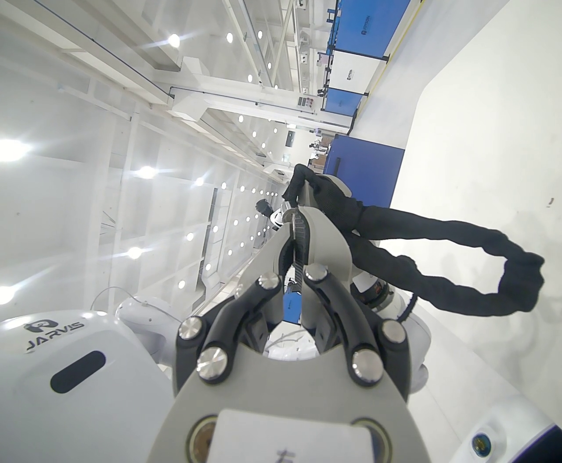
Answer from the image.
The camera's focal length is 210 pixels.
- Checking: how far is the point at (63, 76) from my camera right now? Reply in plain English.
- Relative to the camera, the point at (63, 76) sits at a depth of 213.3 cm.
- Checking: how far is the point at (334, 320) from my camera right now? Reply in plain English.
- Relative to the camera, the point at (334, 320) sits at a depth of 7.5 cm.
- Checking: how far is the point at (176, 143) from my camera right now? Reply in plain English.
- Relative to the camera, the point at (176, 143) sits at a depth of 383.4 cm.
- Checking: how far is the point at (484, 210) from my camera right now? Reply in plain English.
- Relative to the camera, the point at (484, 210) sits at a depth of 30.5 cm.
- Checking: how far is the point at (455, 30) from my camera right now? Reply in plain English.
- Relative to the camera, the point at (455, 30) sits at a depth of 160.1 cm.
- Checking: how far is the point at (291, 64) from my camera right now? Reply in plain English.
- Relative to the camera, the point at (291, 64) sits at a depth of 559.5 cm.
